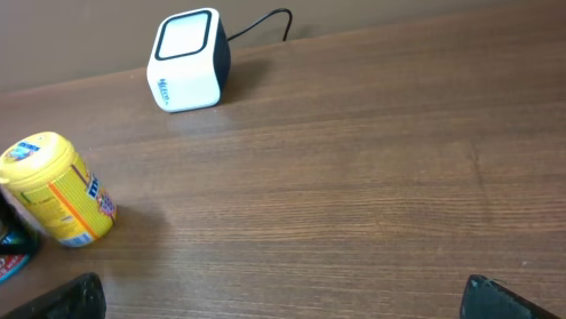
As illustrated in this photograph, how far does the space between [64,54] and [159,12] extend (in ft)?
0.718

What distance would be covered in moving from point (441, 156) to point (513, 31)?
0.244m

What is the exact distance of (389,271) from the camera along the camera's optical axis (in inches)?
9.48

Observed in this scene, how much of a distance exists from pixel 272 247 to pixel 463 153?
0.570 feet

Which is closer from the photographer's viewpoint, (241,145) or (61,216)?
(61,216)

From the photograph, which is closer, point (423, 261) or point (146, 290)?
point (423, 261)

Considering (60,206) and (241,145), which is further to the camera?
(241,145)

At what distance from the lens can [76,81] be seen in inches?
26.42

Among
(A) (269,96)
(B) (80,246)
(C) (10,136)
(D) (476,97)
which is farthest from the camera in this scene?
(C) (10,136)

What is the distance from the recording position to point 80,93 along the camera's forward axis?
0.624 metres

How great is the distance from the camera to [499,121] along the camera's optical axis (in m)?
0.323

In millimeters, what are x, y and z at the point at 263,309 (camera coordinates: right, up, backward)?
(-13, -97, -241)

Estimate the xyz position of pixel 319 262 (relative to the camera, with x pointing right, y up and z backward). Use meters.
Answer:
(0.025, -0.071, -0.258)

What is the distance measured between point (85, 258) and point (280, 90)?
0.912ft

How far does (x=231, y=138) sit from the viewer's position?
40.4cm

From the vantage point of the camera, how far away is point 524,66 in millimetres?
377

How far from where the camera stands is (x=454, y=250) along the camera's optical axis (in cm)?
24.0

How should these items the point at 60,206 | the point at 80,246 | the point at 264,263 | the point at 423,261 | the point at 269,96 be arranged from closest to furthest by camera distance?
the point at 423,261 < the point at 264,263 < the point at 60,206 < the point at 80,246 < the point at 269,96

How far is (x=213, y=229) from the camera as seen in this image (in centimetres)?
30.7

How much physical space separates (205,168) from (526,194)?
275mm

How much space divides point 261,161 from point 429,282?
18.8 centimetres

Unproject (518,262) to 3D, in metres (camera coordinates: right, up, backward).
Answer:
(0.143, -0.063, -0.224)

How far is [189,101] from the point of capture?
46.7 centimetres
